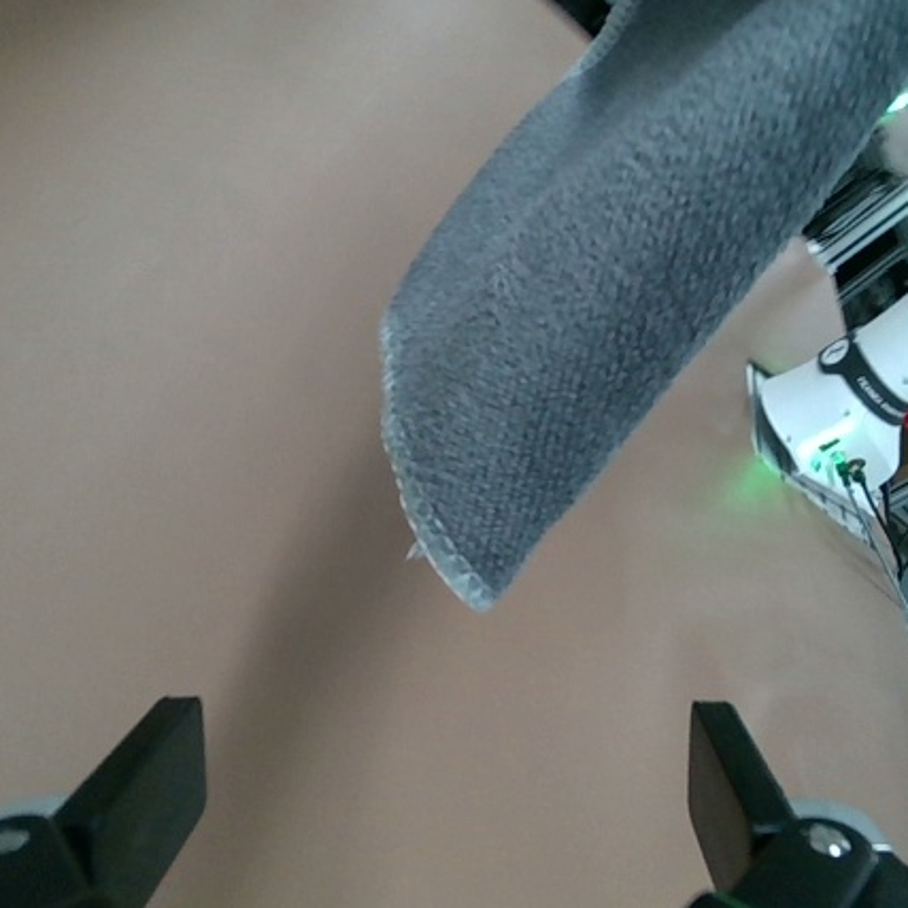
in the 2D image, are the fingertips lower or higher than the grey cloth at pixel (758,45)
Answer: In the 2D image, the fingertips appear lower than the grey cloth at pixel (758,45).
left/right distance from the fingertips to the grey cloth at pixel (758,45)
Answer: 5.2 cm to the right to line up with the grey cloth at pixel (758,45).
